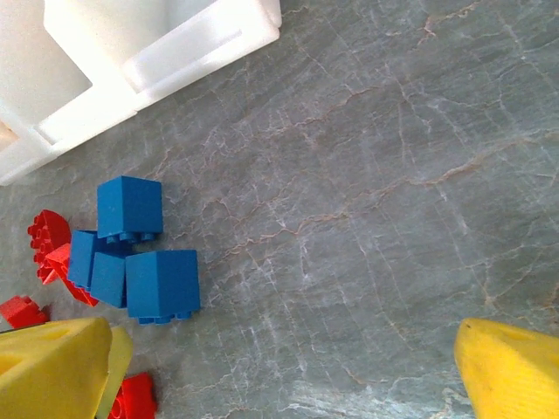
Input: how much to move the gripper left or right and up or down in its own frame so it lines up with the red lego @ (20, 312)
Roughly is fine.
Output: left: 24 centimeters and down: 15 centimeters
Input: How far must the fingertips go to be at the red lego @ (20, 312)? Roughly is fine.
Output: 33 centimeters
